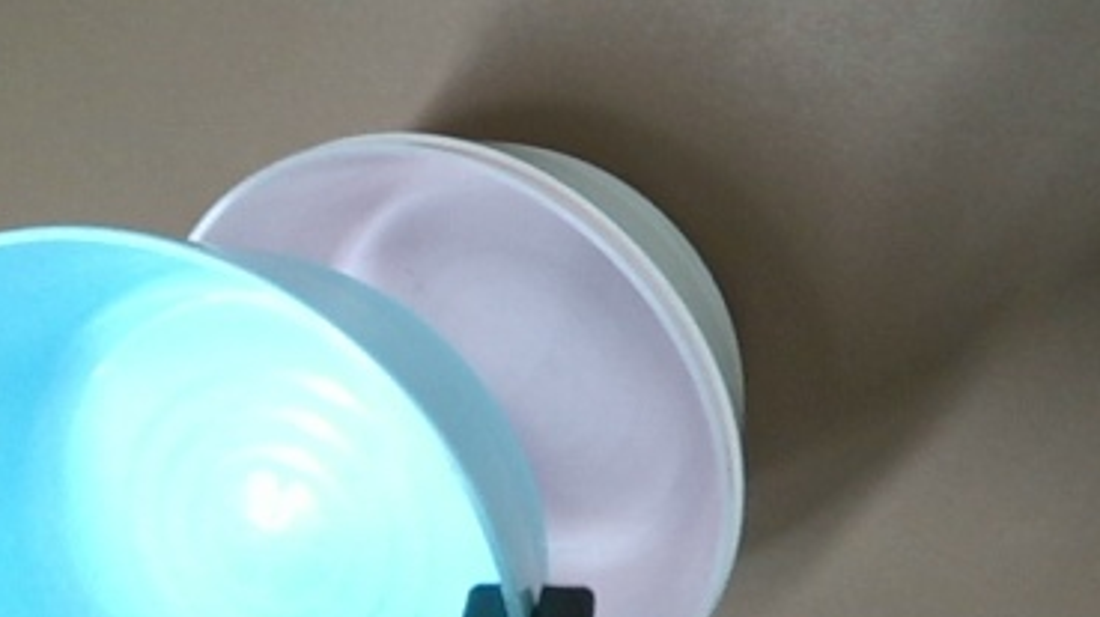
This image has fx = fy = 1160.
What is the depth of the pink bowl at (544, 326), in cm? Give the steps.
Physical span ≈ 11.4 cm
Edges: (352, 137), (733, 565)
Apparent span = sqrt((733 - 352)^2 + (565 - 137)^2) = 573 px
Distance from the camera = focal length * physical span / apparent span = 1160 * 11.4 / 573 = 23.1 cm
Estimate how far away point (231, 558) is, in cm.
19.0
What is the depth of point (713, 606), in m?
0.23
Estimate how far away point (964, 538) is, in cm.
23.4
